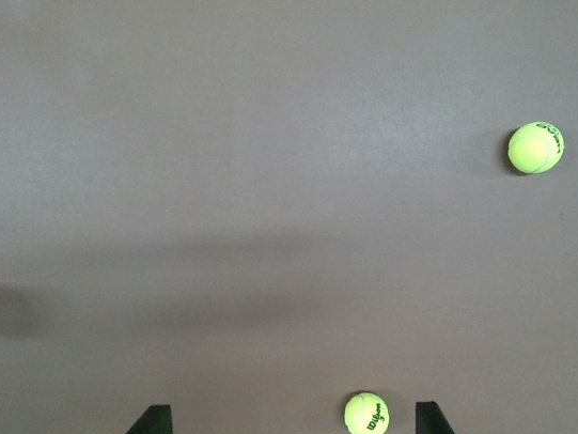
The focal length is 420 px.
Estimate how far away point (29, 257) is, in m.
0.631
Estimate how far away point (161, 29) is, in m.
0.561
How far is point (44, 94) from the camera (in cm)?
58.2
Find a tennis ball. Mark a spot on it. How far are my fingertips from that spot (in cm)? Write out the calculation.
Where the fingertips would meet: pixel (294, 408), depth ≈ 16.4 cm
Tennis ball: pixel (536, 144), depth ≈ 54.1 cm
Forward = object depth − fingertip depth = 54.1 − 16.4 = 37.7 cm
Right of the fingertips ≈ 29.4 cm
Down from the fingertips ≈ -20.9 cm
Straight-line distance = √(forward² + right² + down²) = √(37.7² + 29.4² + (-20.9)²) = 52.2 cm
